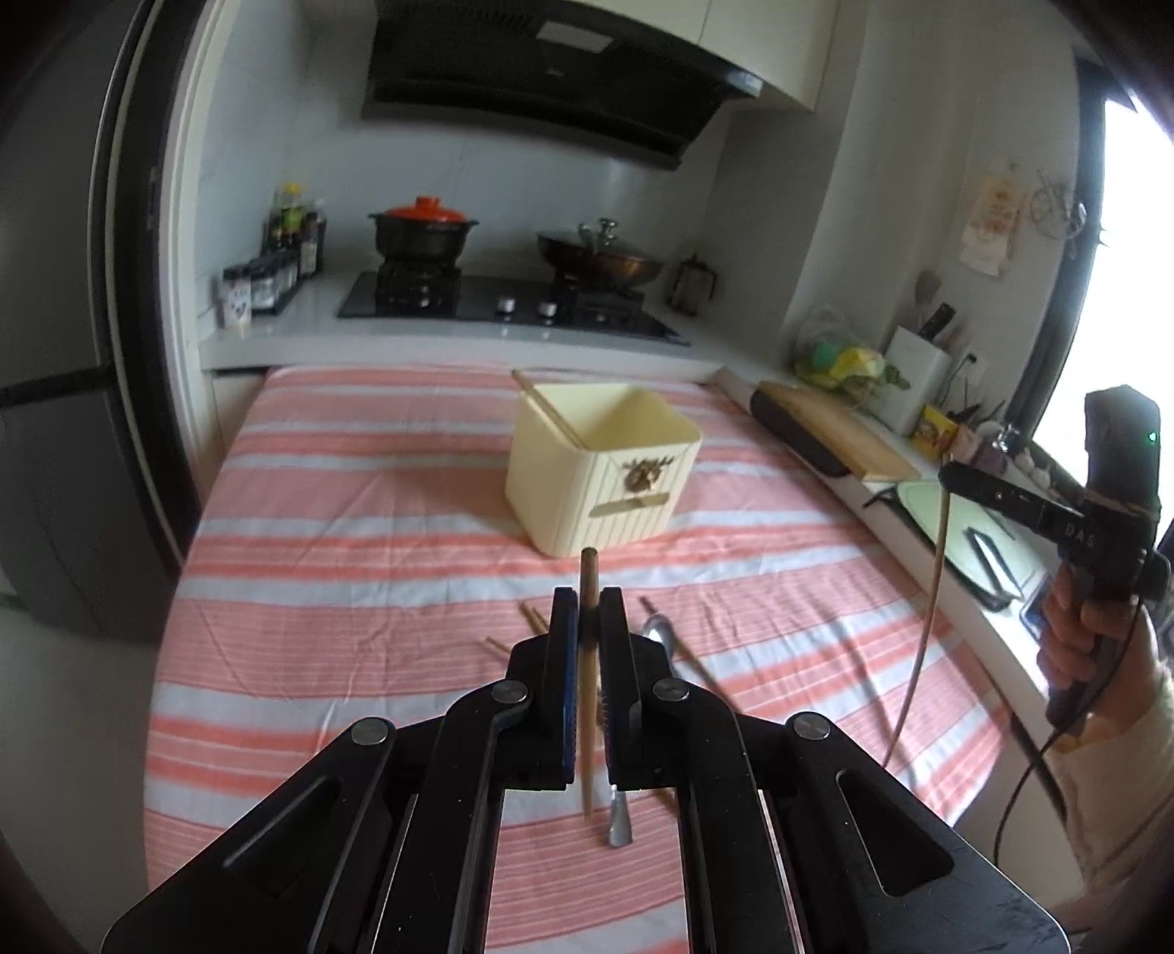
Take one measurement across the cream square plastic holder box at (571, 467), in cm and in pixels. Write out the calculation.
Actual size ≈ 18.2 cm
Edges: (508, 462), (687, 477)
Size in pixels = √((687 − 508)² + (477 − 462)²) = 180 px
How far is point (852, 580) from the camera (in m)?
0.506
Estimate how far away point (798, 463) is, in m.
0.746
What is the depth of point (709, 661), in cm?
37.2
